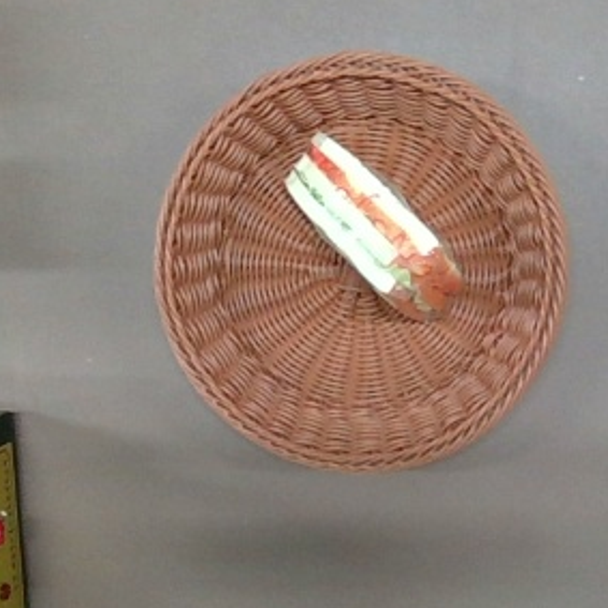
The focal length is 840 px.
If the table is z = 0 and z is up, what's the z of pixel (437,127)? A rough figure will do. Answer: Around 2 cm.
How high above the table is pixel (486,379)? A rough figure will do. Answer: Around 3 cm.
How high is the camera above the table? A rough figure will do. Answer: Around 65 cm.
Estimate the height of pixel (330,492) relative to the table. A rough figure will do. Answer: Around 0 cm.
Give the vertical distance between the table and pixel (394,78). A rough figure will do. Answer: Around 6 cm.
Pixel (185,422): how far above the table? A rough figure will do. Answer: Around 0 cm.
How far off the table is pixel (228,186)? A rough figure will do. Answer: Around 2 cm.
